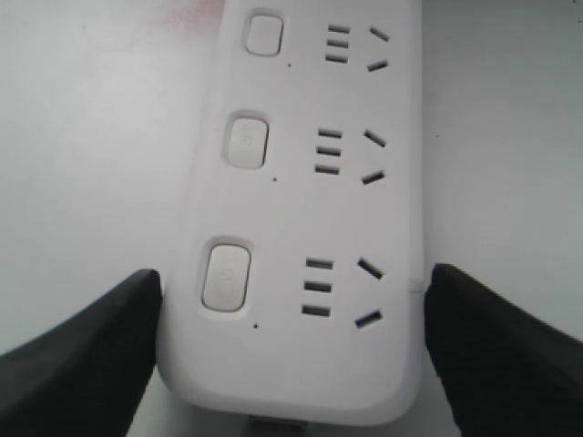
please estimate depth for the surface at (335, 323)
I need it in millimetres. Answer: 107 mm.
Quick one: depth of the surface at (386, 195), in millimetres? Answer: 121 mm.
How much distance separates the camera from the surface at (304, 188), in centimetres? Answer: 11.9 cm.
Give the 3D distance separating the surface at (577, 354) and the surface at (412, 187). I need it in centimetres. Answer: 5.7 cm.
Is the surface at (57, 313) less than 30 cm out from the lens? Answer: Yes.
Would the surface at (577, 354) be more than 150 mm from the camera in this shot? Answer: No.
